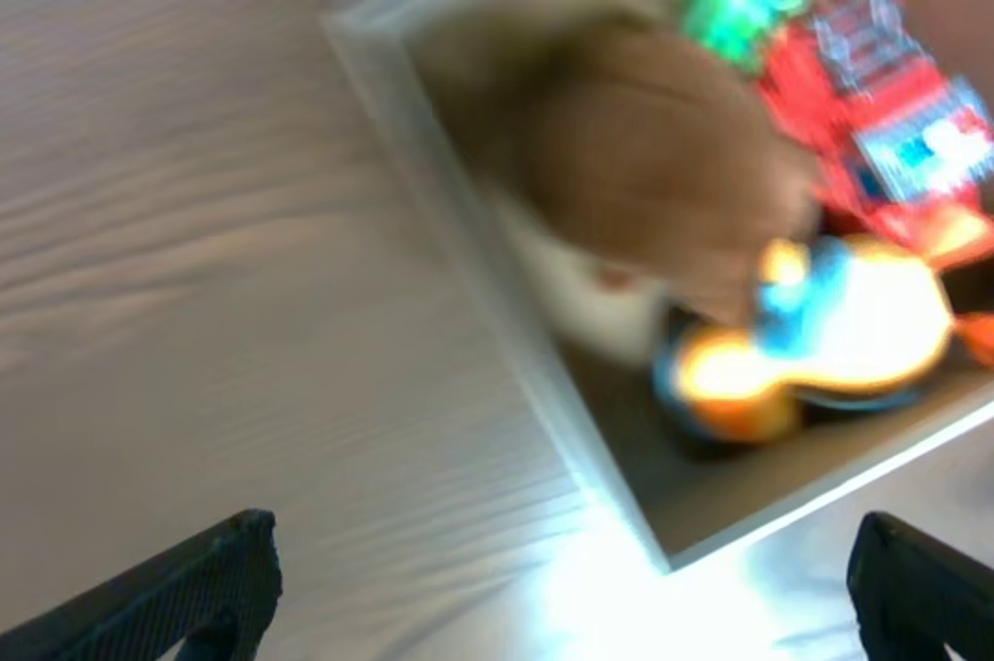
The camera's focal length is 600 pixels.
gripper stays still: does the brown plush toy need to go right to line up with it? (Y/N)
N.
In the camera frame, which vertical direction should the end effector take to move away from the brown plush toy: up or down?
down
